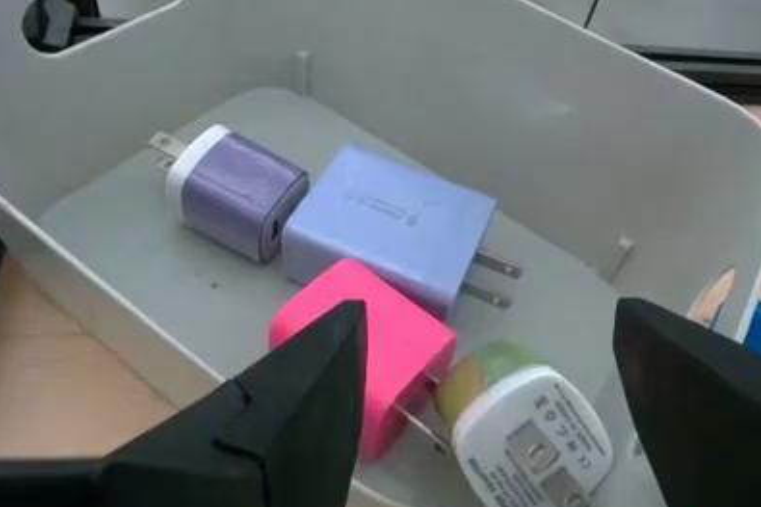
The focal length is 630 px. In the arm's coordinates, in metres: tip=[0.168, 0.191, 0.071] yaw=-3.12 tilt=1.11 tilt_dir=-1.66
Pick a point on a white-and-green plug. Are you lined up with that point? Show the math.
White-and-green plug: at (523, 432)
Where the gripper would land if lowered straight down: (401, 481)
Error right in the image ≈ 0.017 m
Error up in the image ≈ -0.005 m, ignoring height (the point only appears above the landing spot because of the viewpoint)
Image right, in the arm's axes = (cos(yaw), sin(yaw)) = (cos(-3.12), sin(-3.12)) = (-1.000, -0.022)
Image up, in the arm's axes = (-sin(yaw), cos(yaw)) = (0.022, -1.000)
Move = error right * image right + error up * image up = 0.017 * (-1.000, -0.022) + (-0.005) * (0.022, -1.000) = (-0.017, 0.005) m
Goal = tip + move = (0.168, 0.191) + (-0.017, 0.005) = (0.151, 0.196) m
Distance to move = sqrt((-0.017)^2 + 0.005^2) = 0.018 m
Lined up (within 0.02 m)? 0.018 < 0.02, so yes
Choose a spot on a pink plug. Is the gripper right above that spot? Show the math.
Pink plug: at (384, 361)
Where the gripper would land if lowered straight down: (401, 481)
Error right in the image ≈ -0.012 m
Error up in the image ≈ 0.018 m
Image right, in the arm's axes = (cos(yaw), sin(yaw)) = (cos(-3.12), sin(-3.12)) = (-1.000, -0.022)
Image up, in the arm's axes = (-sin(yaw), cos(yaw)) = (0.022, -1.000)
Move = error right * image right + error up * image up = -0.012 * (-1.000, -0.022) + 0.018 * (0.022, -1.000) = (0.012, -0.018) m
Goal = tip + move = (0.168, 0.191) + (0.012, -0.018) = (0.180, 0.173) m
Distance to move = sqrt(0.012^2 + (-0.018)^2) = 0.022 m
Lined up (within 0.02 m)? 0.022 >= 0.02, so no
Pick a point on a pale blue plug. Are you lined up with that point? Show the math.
Pale blue plug: at (390, 218)
Where the gripper would land if lowered straight down: (401, 481)
Error right in the image ≈ -0.012 m
Error up in the image ≈ 0.067 m
Image right, in the arm's axes = (cos(yaw), sin(yaw)) = (cos(-3.12), sin(-3.12)) = (-1.000, -0.022)
Image up, in the arm's axes = (-sin(yaw), cos(yaw)) = (0.022, -1.000)
Move = error right * image right + error up * image up = -0.012 * (-1.000, -0.022) + 0.067 * (0.022, -1.000) = (0.013, -0.067) m
Goal = tip + move = (0.168, 0.191) + (0.013, -0.067) = (0.181, 0.124) m
Distance to move = sqrt(0.013^2 + (-0.067)^2) = 0.068 m
Lined up (within 0.02 m)? 0.068 >= 0.02, so no
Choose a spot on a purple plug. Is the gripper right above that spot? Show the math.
Purple plug: at (237, 187)
Where the gripper would land if lowered straight down: (401, 481)
Error right in the image ≈ -0.059 m
Error up in the image ≈ 0.075 m
Image right, in the arm's axes = (cos(yaw), sin(yaw)) = (cos(-3.12), sin(-3.12)) = (-1.000, -0.022)
Image up, in the arm's axes = (-sin(yaw), cos(yaw)) = (0.022, -1.000)
Move = error right * image right + error up * image up = -0.059 * (-1.000, -0.022) + 0.075 * (0.022, -1.000) = (0.061, -0.074) m
Goal = tip + move = (0.168, 0.191) + (0.061, -0.074) = (0.229, 0.117) m
Distance to move = sqrt(0.061^2 + (-0.074)^2) = 0.096 m
Lined up (within 0.02 m)? 0.096 >= 0.02, so no
